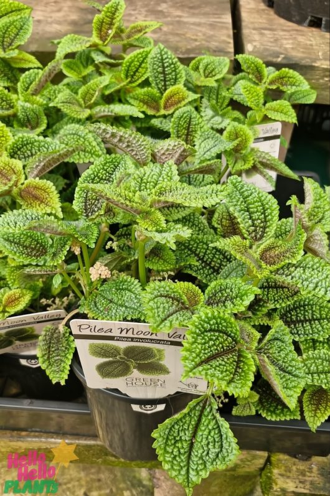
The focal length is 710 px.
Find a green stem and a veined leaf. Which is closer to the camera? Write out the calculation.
Green stem: at (142, 264), depth ≈ 61.0 cm
Veined leaf: at (217, 352), depth ≈ 53.5 cm
Compare the depths: 53.5 < 61.0
Closer to the camera: veined leaf
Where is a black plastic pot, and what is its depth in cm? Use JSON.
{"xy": [128, 421], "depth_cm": 66.2}
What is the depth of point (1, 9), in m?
0.809
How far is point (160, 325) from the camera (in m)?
0.546
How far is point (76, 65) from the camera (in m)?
0.825
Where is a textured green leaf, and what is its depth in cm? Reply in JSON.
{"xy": [194, 442], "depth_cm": 56.1}
